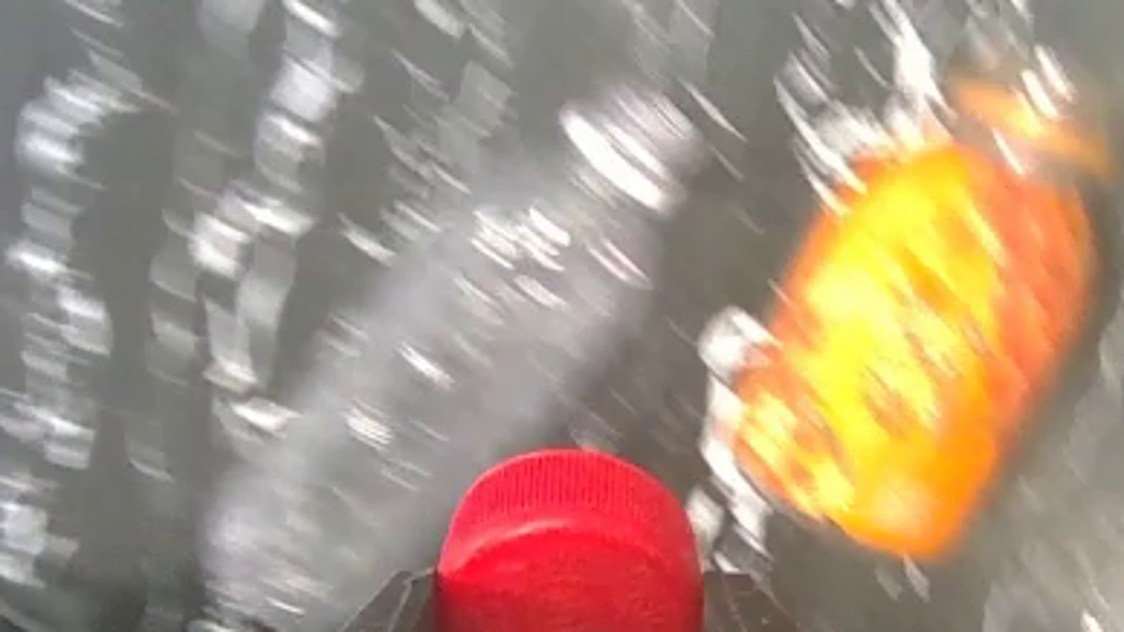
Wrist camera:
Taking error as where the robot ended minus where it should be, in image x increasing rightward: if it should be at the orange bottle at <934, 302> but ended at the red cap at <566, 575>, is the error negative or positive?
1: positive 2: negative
2
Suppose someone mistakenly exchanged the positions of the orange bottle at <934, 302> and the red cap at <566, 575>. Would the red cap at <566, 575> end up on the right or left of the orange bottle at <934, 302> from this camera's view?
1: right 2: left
1
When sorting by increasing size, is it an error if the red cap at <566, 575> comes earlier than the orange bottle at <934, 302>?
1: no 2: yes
1
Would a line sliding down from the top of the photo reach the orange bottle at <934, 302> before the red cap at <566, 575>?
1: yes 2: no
1
